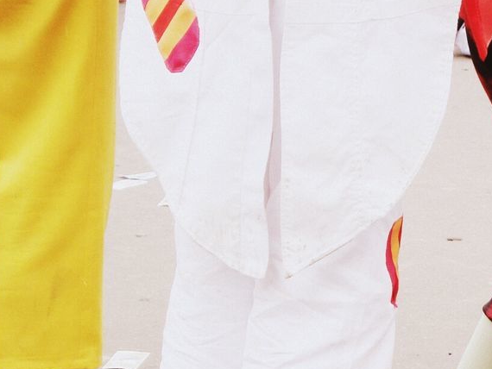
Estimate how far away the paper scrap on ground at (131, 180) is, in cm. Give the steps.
Opposite edges: (113, 184), (155, 177)
Real size ~ 17.0 cm
Apparent size = sqrt((155 - 113)**2 + (184 - 177)**2) = 43 px
Focal length ~ 1260 px
Depth = focal length * real size / apparent size = 1260 * 17.0 / 43 = 498.1 cm
